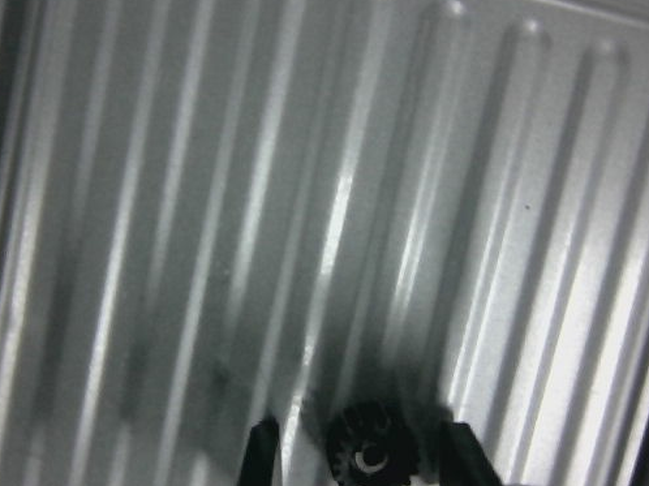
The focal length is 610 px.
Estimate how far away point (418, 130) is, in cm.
14.7
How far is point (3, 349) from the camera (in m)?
0.146
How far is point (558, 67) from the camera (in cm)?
14.8
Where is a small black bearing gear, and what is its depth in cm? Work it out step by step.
Pixel: (370, 443)
Opposite edges: (330, 465), (413, 438)
Apparent span = sqrt((413 - 330)^2 + (465 - 438)^2) = 87 px
Real span ≈ 2.1 cm
Distance = focal length * real span / apparent span = 610 * 2.1 / 87 = 14.7 cm
